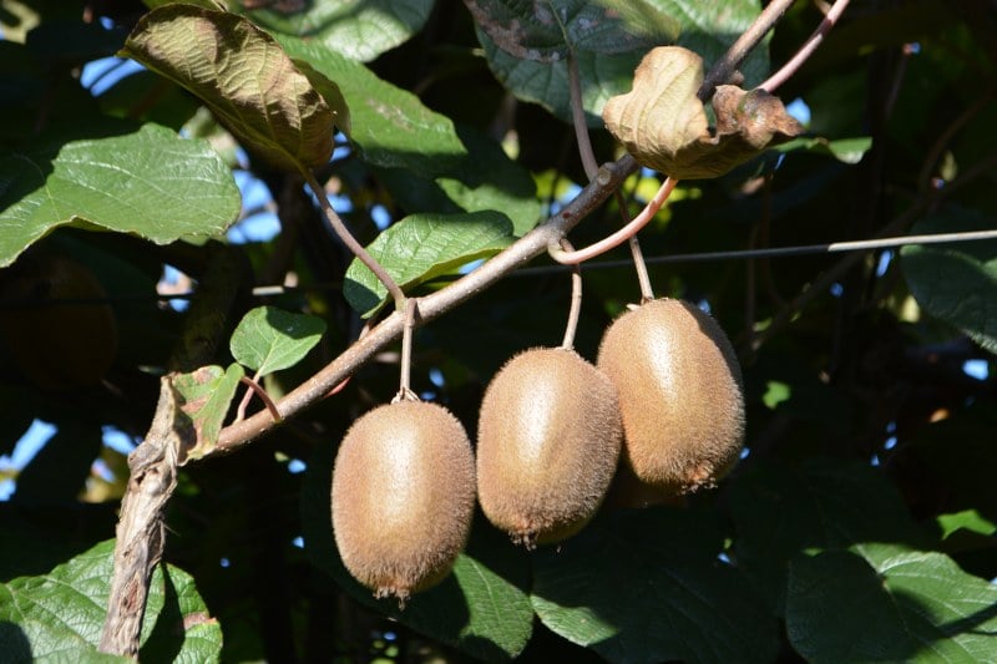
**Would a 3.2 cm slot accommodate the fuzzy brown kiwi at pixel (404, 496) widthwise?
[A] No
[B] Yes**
[A]

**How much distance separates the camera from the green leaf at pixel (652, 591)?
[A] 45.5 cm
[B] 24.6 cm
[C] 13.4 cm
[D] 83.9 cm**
[D]

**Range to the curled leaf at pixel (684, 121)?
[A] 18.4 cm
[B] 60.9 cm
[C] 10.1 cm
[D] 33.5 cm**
[B]

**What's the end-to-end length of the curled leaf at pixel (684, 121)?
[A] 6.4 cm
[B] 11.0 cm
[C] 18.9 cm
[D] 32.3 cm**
[A]

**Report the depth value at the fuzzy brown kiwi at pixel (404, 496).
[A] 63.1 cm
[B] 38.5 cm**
[A]

